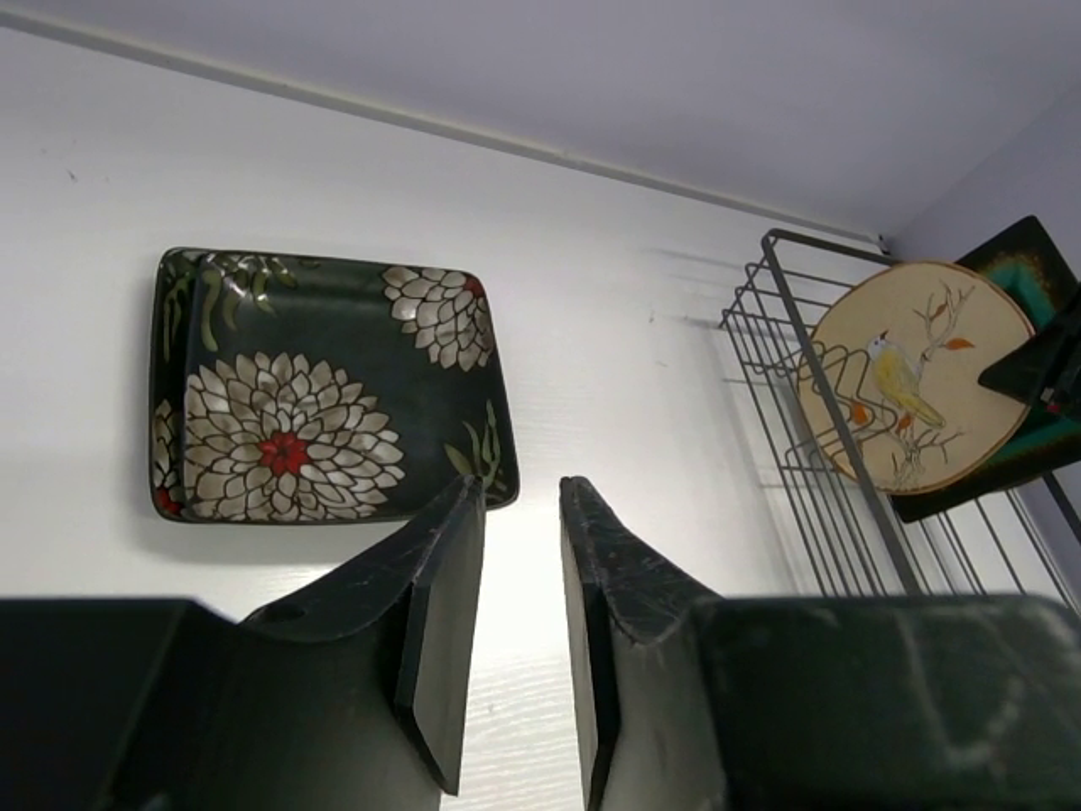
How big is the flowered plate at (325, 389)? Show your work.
Real size ≈ 20.5 cm
Edges: (152, 386), (502, 386)
Size in pixels = 502 − 152 = 350 px
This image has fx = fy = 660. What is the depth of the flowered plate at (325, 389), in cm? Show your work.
Distance = focal length × real size ÷ size in pixels = 660 × 20.5 ÷ 350 = 38.7 cm
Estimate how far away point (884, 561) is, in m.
0.59
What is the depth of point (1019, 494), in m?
0.76
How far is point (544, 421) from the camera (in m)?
0.50
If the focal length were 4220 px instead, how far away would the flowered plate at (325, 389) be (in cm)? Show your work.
Distance = focal length × real size ÷ size in pixels = 4220 × 20.5 ÷ 350 = 247.2 cm
